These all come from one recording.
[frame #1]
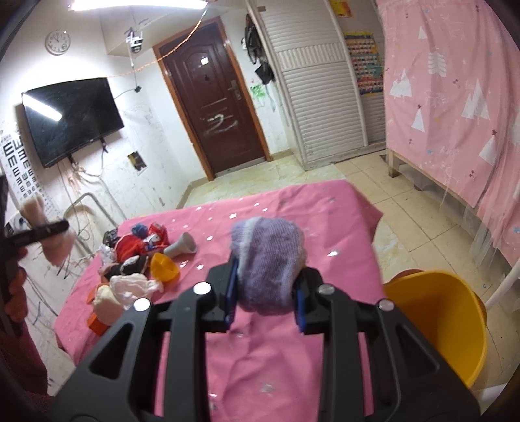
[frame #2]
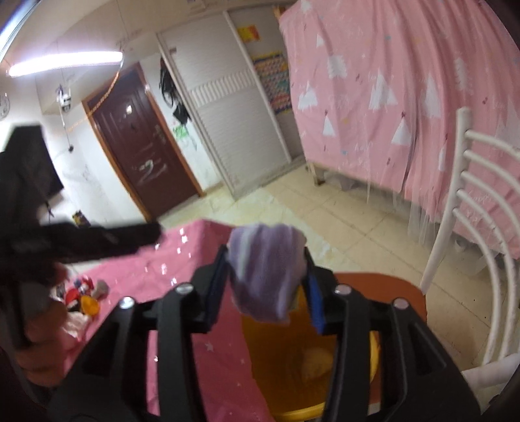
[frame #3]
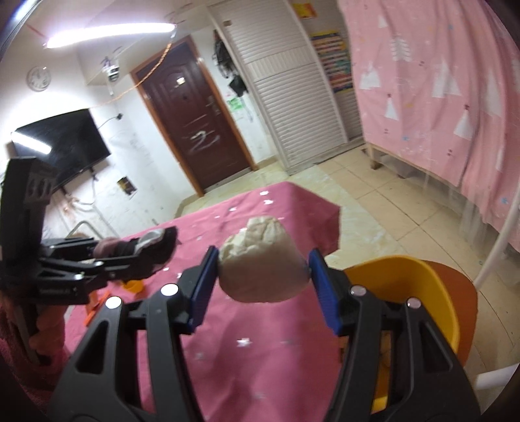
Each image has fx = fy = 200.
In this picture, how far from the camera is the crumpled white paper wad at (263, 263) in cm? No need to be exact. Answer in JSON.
{"value_cm": 10}

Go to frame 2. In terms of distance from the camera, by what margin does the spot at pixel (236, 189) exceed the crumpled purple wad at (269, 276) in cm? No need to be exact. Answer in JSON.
{"value_cm": 206}

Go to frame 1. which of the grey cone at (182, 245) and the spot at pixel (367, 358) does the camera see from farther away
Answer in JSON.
{"value": "grey cone at (182, 245)"}

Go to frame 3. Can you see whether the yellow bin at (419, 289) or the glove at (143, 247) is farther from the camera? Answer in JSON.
{"value": "yellow bin"}

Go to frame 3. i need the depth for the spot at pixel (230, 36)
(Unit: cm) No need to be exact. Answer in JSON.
{"value_cm": 136}

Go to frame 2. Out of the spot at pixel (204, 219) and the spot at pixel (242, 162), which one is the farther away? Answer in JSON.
{"value": "spot at pixel (242, 162)"}

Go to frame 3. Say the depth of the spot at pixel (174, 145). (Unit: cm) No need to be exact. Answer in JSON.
{"value_cm": 240}

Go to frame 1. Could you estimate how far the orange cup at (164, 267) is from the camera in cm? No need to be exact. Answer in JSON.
{"value_cm": 24}

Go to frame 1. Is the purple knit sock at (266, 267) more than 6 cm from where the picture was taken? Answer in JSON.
{"value": true}

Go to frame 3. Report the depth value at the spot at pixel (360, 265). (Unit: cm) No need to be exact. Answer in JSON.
{"value_cm": 28}

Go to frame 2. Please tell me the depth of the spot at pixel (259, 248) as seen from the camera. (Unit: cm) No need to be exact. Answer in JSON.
{"value_cm": 10}

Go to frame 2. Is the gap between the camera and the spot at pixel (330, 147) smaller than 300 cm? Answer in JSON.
{"value": true}

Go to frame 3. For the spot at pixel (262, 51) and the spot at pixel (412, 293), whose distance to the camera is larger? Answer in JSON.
{"value": "spot at pixel (262, 51)"}

